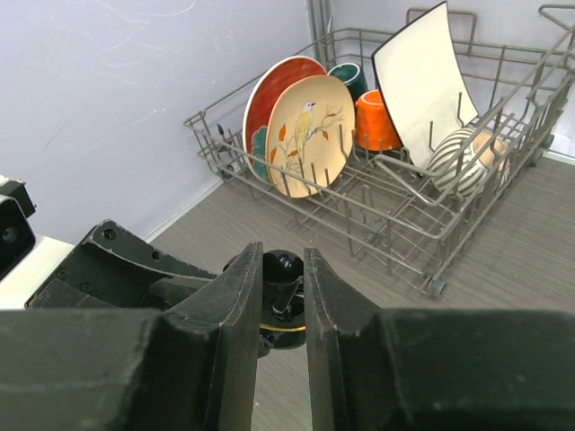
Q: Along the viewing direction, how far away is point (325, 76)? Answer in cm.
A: 53.5 cm
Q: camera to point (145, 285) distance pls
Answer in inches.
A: 8.9 in
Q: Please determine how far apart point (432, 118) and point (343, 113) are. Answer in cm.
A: 14.9 cm
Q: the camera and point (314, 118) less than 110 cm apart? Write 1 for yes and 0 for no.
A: 1
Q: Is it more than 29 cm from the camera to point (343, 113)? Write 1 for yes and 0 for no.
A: 1
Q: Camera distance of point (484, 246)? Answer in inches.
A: 20.5 in
